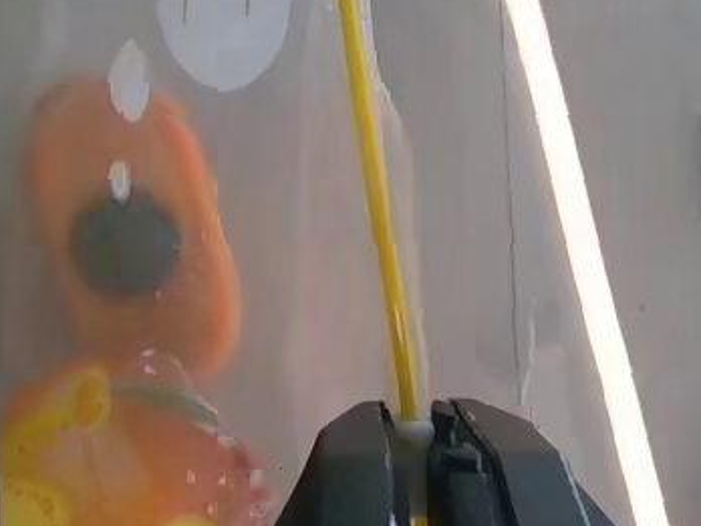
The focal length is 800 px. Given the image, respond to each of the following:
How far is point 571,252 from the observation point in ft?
1.20

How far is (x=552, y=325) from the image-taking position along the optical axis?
1.129 feet

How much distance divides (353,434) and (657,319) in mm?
355

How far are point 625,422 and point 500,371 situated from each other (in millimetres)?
90

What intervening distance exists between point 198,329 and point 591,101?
0.948 ft

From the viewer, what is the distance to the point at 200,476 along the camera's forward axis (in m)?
0.15

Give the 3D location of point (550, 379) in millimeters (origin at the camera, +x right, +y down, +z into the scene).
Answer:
(85, 50, 334)

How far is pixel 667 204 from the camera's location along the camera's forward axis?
433mm

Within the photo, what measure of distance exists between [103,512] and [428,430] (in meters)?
0.08

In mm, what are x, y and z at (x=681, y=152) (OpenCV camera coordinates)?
(187, -62, 456)

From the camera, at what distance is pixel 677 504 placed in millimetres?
378

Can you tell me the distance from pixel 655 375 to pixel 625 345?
28 millimetres

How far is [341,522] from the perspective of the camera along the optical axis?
67mm

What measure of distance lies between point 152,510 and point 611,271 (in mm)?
296

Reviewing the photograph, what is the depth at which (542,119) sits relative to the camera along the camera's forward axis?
37.4 centimetres

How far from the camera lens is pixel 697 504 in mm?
390

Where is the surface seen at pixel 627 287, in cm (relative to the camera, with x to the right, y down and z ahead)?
(13.6, 1.2, 39.0)

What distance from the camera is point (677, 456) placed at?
1.270 feet
